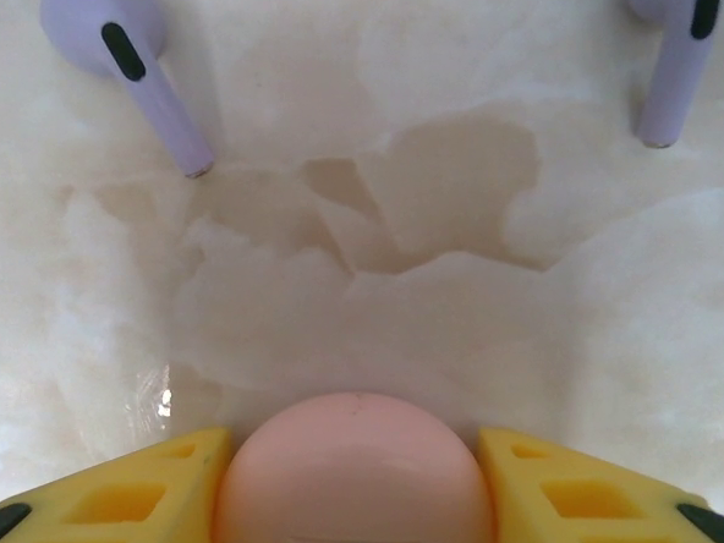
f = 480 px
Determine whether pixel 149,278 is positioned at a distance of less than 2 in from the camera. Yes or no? No.
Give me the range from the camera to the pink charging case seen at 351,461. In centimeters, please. 7.5
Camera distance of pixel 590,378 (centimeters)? 9.2
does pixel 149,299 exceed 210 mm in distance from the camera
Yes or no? No.
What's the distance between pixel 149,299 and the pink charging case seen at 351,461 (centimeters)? 4.6
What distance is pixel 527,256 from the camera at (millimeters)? 86
